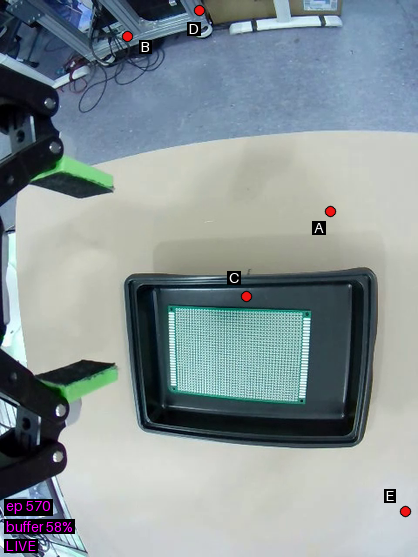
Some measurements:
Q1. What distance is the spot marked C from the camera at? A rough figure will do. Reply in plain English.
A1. 10 inches from the camera.

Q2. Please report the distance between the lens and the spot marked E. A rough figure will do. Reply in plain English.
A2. The spot marked E sits about 8 inches away.

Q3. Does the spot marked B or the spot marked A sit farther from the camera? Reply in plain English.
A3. It's the spot marked B.

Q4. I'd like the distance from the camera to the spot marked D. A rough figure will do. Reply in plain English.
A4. It's about 35 inches away.

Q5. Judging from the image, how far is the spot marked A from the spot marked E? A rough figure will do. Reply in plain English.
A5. Just about 12 inches.

